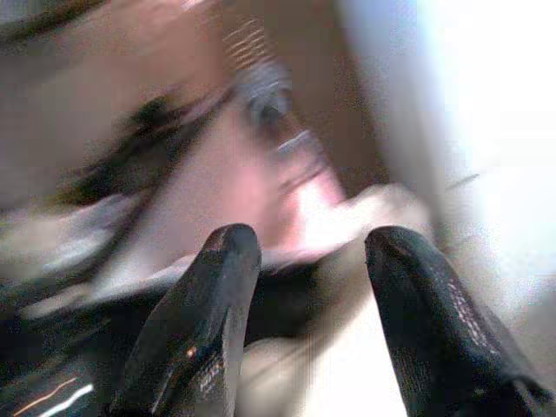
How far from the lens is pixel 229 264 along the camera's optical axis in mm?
75

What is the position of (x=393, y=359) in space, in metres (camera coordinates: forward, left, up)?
(0.080, -0.025, -0.034)

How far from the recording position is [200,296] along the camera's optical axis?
6.6 centimetres

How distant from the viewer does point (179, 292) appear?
0.069 meters

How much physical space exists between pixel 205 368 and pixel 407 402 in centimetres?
4.2

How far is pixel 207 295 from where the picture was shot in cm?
6.6

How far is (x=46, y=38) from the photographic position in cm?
89.1

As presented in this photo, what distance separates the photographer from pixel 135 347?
62mm

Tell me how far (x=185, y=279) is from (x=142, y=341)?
14mm

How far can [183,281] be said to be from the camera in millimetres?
71

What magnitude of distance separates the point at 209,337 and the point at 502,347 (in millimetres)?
48

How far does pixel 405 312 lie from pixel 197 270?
0.144ft

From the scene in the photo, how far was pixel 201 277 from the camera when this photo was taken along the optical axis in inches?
2.80

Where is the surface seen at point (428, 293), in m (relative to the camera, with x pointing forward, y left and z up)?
(0.066, -0.028, -0.016)

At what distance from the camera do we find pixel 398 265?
7.7 cm

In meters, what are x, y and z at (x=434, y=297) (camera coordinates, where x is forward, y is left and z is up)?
(0.065, -0.029, -0.016)
